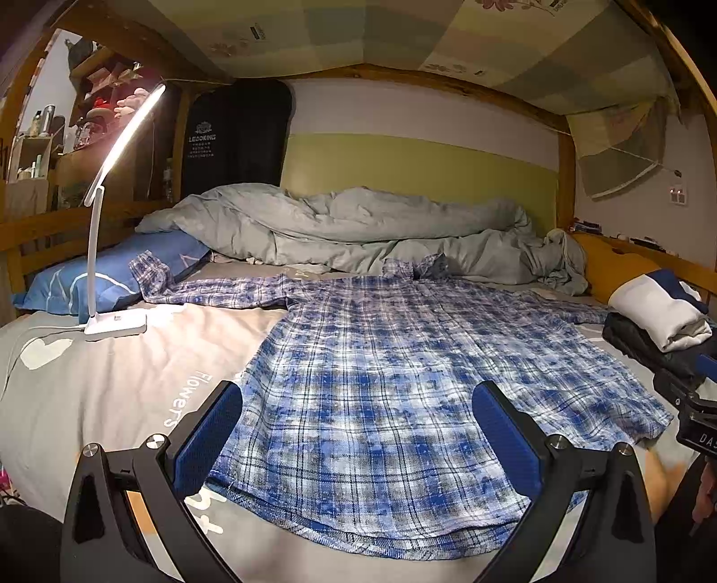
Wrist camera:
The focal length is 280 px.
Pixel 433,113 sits 42 inches from the camera.
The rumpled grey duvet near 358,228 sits 34 inches from the camera.
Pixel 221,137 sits 40 inches from the camera.
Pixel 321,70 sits 36 inches from the camera.
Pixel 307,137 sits 43 inches from the camera.
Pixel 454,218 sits 36 inches from the camera.
